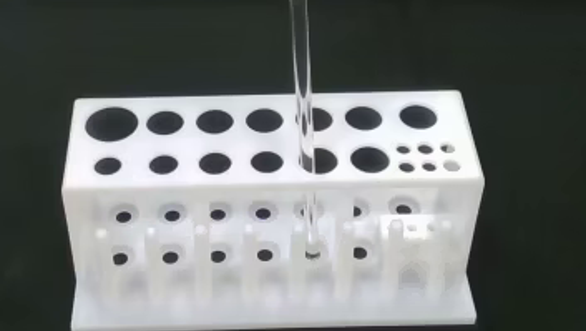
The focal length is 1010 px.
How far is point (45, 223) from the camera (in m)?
0.634
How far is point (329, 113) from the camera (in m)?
0.585
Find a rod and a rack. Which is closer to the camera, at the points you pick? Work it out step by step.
Rod: at (297, 42), depth ≈ 48.4 cm
Rack: at (273, 242), depth ≈ 61.1 cm
Depths: 48.4 < 61.1
Closer: rod
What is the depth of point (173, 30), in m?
0.773
